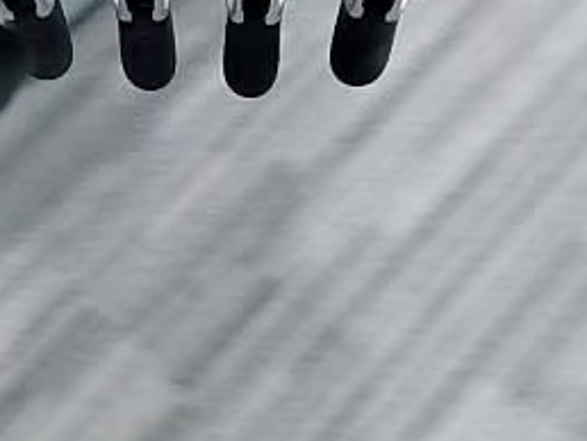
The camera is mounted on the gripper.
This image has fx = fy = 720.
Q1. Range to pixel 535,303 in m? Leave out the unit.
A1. 0.653

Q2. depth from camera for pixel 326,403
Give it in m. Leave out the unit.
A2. 0.632

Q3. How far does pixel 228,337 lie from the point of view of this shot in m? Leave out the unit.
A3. 0.656

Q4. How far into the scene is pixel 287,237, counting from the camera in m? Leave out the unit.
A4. 0.688

